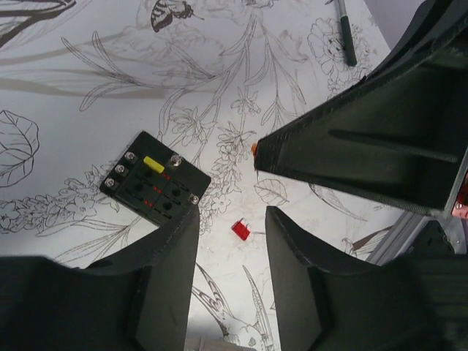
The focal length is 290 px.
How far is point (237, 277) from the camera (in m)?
0.30
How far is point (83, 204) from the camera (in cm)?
24.8
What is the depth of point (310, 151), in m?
0.13
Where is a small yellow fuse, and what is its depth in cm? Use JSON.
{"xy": [148, 161], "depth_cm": 25.1}
